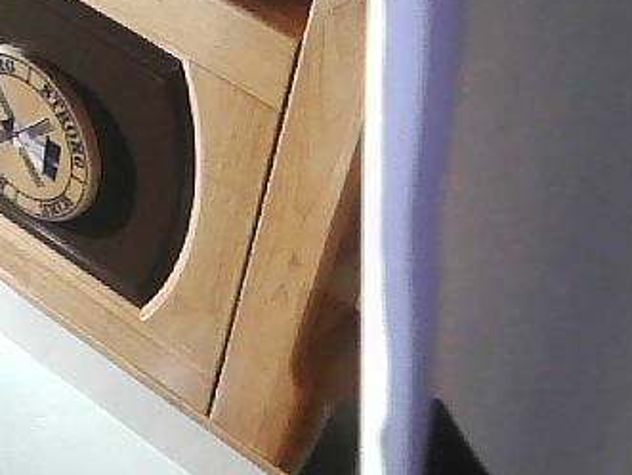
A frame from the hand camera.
Prompt: How much distance separates the camera from pixel (123, 82)? In m, please. No need to be exact. Number only.
Response: 0.68

Prompt: camera to pixel (146, 117) distance pls
In m, please. No need to be exact. Number only.
Response: 0.69

Prompt: If you measured from the camera, would pixel (394, 290) or pixel (142, 71) be closer?
Response: pixel (394, 290)

Prompt: For this image, is the camera closer to pixel (291, 313) or not, when compared with pixel (585, 231)?
Response: no

Prompt: Distance from pixel (146, 117) to pixel (291, 313)? In m, please. No need to be exact. Number only.
Response: 0.18

